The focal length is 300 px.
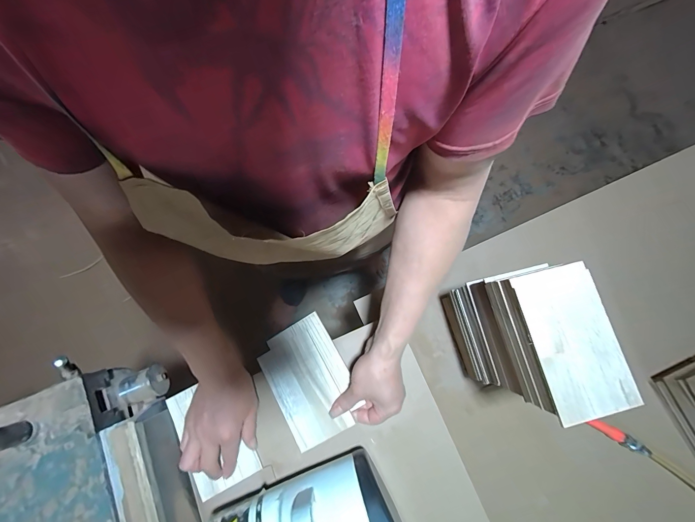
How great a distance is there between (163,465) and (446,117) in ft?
1.786

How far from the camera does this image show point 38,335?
144.6 centimetres

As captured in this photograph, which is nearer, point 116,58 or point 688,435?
point 116,58

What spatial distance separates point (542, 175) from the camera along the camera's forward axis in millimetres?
1567

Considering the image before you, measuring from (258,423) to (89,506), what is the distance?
0.778ft

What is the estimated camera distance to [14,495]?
418 millimetres

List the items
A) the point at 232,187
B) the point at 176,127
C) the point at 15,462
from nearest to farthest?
the point at 176,127 → the point at 232,187 → the point at 15,462

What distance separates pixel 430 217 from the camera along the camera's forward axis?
35.7 centimetres

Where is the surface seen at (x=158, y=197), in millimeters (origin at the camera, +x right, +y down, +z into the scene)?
(-166, -56, 266)

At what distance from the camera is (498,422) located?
1.996ft

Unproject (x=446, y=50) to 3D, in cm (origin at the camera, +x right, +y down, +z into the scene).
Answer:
(5.1, -10.9, 15.8)

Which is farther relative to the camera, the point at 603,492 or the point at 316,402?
the point at 603,492

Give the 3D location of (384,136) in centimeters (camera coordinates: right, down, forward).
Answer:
(2.5, -8.4, 20.5)

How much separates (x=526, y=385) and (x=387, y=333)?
186mm

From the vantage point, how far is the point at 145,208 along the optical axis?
277mm

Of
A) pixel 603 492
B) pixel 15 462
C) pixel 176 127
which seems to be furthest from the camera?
pixel 603 492

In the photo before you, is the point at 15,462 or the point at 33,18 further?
the point at 15,462

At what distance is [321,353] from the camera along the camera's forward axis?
0.479m

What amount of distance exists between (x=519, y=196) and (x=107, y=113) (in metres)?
1.693

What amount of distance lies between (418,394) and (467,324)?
145mm

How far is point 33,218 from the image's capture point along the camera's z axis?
1.448 metres

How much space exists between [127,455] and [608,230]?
5.993ft

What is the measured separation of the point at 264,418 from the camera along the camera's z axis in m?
0.476
